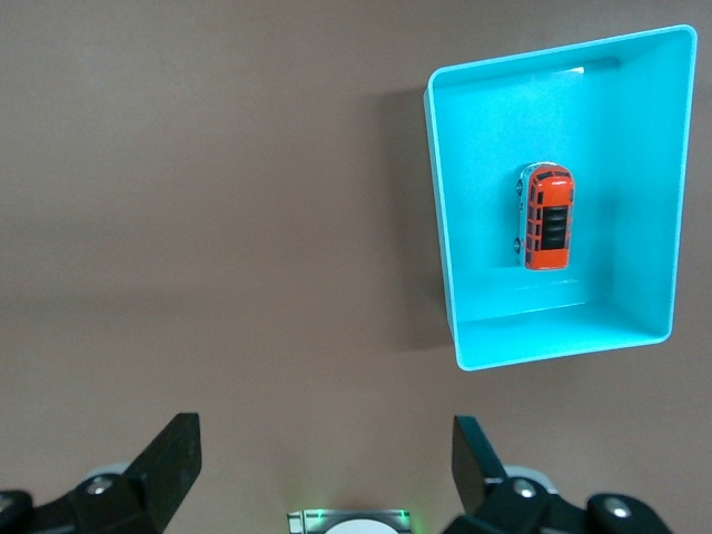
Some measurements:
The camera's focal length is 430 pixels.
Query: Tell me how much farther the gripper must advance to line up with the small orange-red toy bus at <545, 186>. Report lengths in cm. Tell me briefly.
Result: Estimated 31.7 cm.
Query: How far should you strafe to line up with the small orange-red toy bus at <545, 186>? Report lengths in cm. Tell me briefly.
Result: Roughly 21.8 cm to the right.
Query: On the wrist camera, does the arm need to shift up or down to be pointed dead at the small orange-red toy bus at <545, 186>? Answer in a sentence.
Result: Shift up.
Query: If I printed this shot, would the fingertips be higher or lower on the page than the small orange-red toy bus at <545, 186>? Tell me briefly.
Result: In the shot, the fingertips appear lower than the small orange-red toy bus at <545, 186>.
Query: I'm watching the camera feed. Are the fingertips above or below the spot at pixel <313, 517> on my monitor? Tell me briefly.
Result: In the image, the fingertips are above the spot at pixel <313, 517>.
